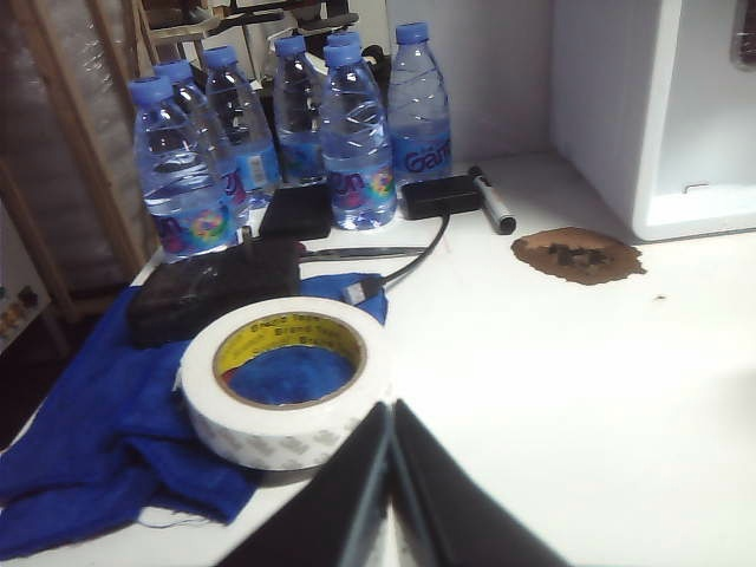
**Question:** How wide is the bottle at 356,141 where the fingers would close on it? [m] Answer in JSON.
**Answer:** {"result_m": 0.060}

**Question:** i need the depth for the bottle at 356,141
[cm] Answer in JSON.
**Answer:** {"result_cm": 48.7}

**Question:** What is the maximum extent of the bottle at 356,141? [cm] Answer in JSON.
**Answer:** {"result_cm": 16.5}

